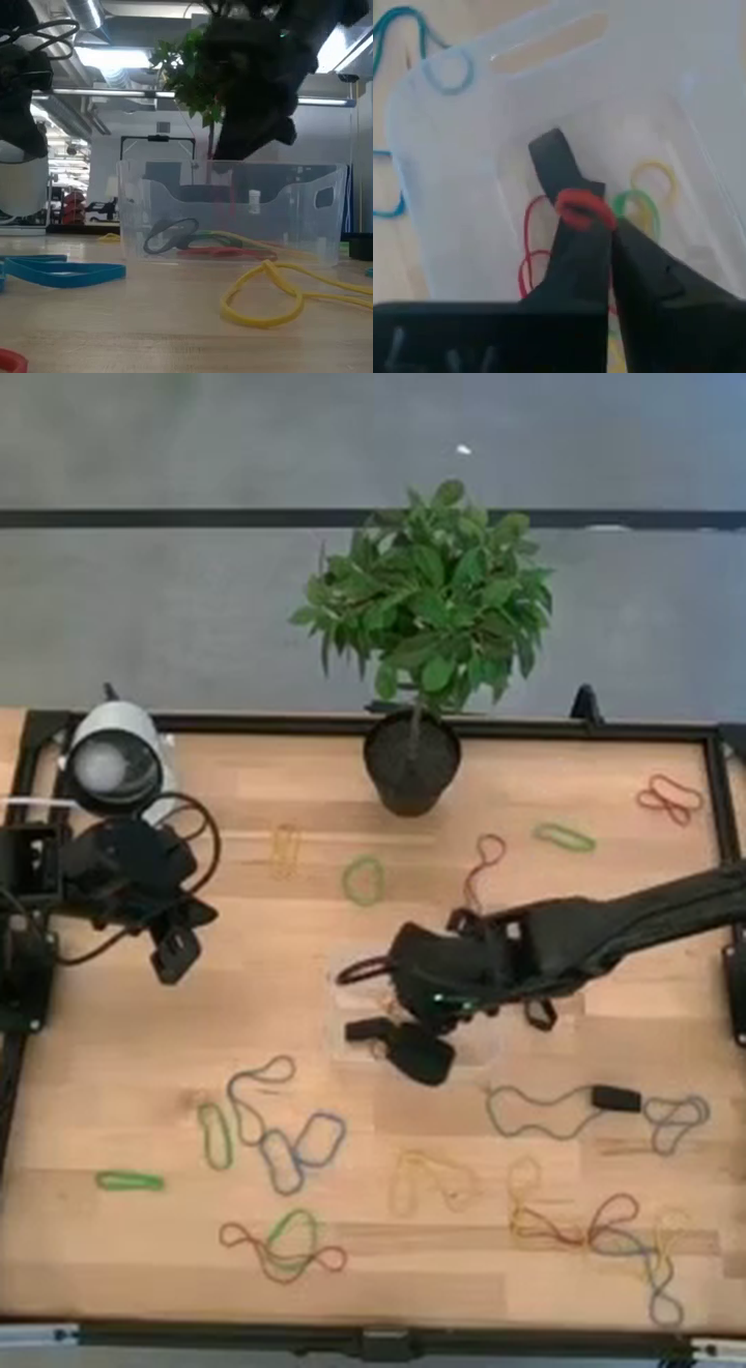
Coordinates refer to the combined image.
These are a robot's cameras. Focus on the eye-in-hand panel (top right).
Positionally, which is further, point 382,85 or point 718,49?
point 382,85

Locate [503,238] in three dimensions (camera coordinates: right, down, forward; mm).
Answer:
(-33, 31, 200)

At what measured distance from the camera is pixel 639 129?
19.3 cm

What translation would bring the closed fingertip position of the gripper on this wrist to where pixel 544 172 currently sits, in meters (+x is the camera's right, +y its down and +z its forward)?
(-0.024, -0.026, 0.072)

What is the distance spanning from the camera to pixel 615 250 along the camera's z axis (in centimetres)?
9.0

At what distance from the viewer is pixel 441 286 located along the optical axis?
20.5 centimetres

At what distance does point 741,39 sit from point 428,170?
0.21 metres

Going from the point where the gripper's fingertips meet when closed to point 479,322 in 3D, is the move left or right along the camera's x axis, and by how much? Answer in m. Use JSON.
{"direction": "left", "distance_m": 0.024}

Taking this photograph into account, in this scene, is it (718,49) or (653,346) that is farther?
(718,49)

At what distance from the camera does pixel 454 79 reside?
22.3 centimetres

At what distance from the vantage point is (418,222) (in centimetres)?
21.4

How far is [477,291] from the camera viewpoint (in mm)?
199

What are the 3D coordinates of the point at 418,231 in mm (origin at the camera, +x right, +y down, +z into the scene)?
(-88, 28, 213)

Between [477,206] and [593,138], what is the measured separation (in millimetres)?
81

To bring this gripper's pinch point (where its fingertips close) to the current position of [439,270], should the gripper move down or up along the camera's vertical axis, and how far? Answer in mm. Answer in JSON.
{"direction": "down", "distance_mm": 33}

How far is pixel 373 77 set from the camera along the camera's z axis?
0.24 metres

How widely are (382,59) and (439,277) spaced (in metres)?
0.15

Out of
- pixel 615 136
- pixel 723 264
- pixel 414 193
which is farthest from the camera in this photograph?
pixel 414 193

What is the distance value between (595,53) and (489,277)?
0.490 feet

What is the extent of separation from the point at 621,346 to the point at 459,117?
16.6 centimetres

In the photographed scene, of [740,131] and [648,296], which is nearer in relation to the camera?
[648,296]

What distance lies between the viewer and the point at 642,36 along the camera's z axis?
20.1 centimetres

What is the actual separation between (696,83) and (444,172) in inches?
6.40

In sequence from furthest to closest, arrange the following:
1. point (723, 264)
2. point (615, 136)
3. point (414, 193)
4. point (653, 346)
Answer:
point (414, 193)
point (615, 136)
point (723, 264)
point (653, 346)

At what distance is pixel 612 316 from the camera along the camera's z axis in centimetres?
17.8

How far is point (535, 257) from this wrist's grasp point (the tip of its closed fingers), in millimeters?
89

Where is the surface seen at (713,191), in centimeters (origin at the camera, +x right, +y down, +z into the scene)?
(8.4, 0.3, 18.0)
